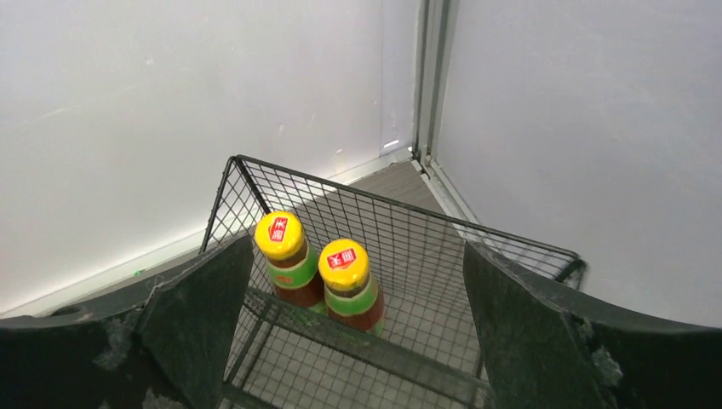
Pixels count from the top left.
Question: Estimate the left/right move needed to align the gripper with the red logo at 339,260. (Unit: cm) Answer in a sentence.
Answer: The side offset from the fingertips to the red logo at 339,260 works out to 1.3 cm to the left.

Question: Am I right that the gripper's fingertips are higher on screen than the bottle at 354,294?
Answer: Yes.

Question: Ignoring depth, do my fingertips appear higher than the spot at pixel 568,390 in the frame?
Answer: Yes.

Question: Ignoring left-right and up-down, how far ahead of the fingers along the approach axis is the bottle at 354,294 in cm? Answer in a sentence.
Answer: The along-axis distance from the fingertips to the bottle at 354,294 works out to 3.2 cm.

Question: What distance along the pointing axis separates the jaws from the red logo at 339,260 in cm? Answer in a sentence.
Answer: The fingertips would draw level with the red logo at 339,260 after a forward move of 4.3 cm.

